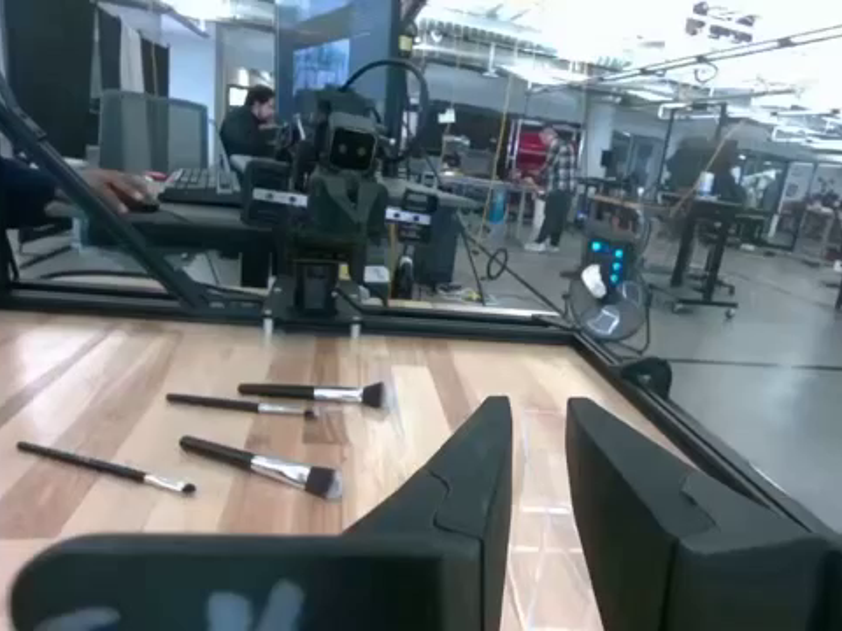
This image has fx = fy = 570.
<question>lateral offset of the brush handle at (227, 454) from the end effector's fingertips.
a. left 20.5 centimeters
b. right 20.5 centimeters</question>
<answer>a.</answer>
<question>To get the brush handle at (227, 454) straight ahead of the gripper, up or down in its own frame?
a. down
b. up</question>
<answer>a.</answer>
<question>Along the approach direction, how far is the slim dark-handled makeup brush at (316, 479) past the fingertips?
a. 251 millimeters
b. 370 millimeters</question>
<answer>a.</answer>
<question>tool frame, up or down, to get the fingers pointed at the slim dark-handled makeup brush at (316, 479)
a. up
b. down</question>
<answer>b.</answer>
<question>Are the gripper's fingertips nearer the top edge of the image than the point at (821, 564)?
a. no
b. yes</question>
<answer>b.</answer>
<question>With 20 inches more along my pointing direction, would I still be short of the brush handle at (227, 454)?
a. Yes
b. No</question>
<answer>b.</answer>
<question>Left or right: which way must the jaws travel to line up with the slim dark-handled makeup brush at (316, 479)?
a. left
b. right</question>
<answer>a.</answer>
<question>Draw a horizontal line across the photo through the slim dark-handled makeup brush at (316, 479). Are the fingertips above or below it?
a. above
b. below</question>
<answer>a.</answer>
